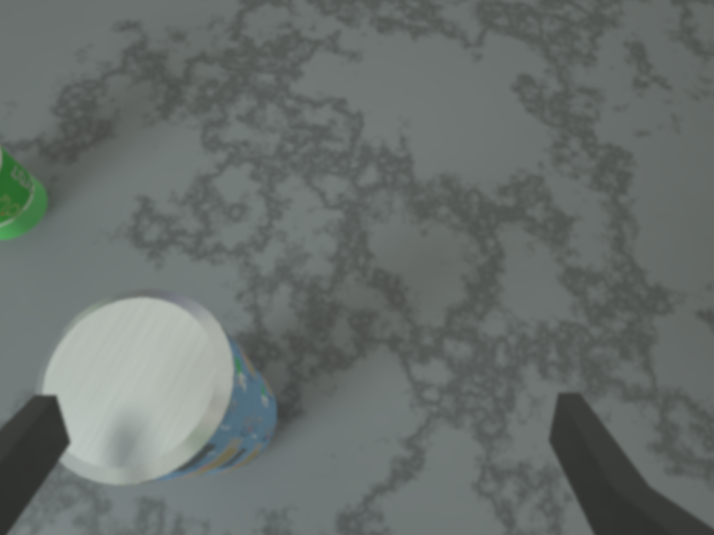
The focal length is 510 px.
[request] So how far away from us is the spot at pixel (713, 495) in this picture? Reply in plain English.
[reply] 26.1 centimeters from the camera.
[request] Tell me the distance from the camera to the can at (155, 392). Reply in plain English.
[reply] 13.6 centimeters, roughly.
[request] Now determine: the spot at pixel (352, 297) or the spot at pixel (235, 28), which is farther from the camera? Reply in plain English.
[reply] The spot at pixel (235, 28) is further away.
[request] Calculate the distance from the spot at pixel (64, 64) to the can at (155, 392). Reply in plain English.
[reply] They're about 29.6 centimeters apart.
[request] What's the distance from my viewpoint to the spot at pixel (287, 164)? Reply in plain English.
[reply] Close to 31.7 centimeters.
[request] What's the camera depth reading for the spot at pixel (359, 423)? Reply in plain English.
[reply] Approximately 26.4 centimeters.
